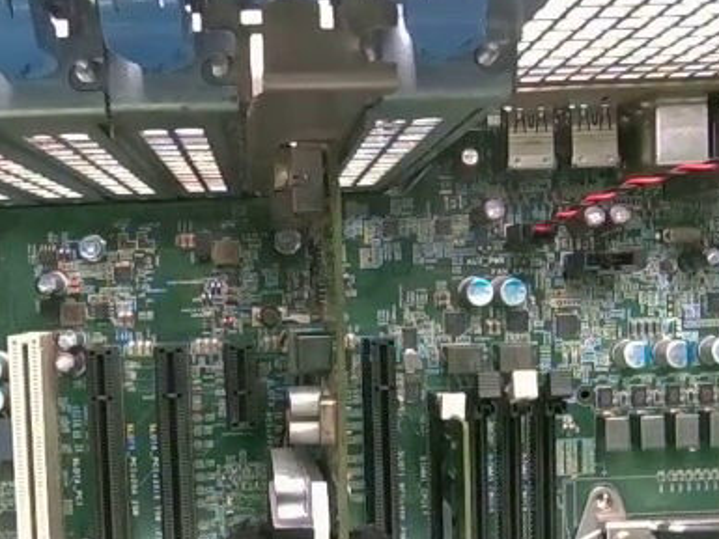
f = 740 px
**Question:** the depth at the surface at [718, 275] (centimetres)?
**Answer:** About 23.7 centimetres.

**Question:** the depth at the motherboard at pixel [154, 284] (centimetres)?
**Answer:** About 21.6 centimetres.

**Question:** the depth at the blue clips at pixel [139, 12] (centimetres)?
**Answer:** About 9.7 centimetres.

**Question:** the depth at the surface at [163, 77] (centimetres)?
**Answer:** About 11.1 centimetres.

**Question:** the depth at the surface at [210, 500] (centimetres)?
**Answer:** About 21.5 centimetres.

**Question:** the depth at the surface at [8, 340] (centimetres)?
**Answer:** About 19.8 centimetres.

